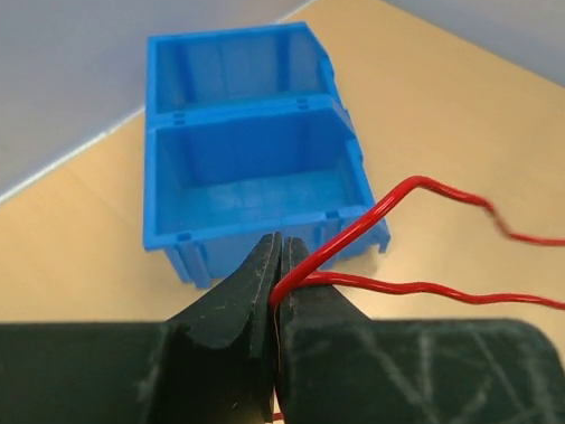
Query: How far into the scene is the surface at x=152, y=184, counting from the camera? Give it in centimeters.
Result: 42 cm.
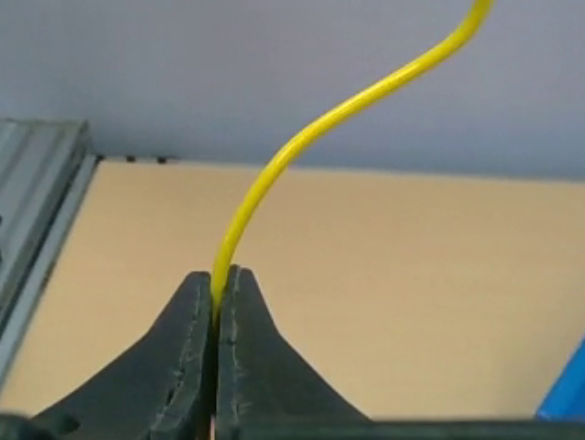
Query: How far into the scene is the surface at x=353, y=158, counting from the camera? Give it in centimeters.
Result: 69 cm.
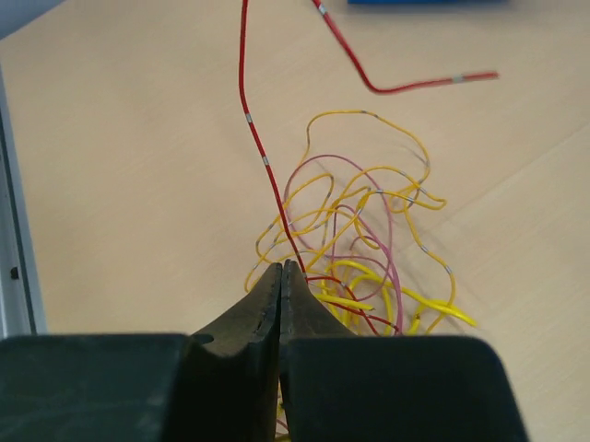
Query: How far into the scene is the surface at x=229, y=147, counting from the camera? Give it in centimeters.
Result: 27 cm.
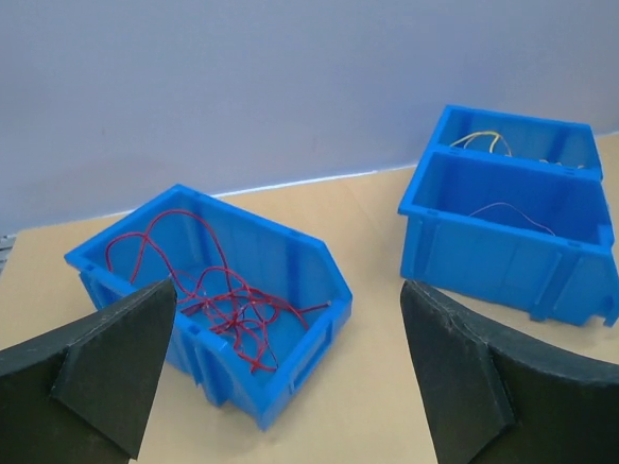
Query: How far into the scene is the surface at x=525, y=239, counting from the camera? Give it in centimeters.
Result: 41 cm.
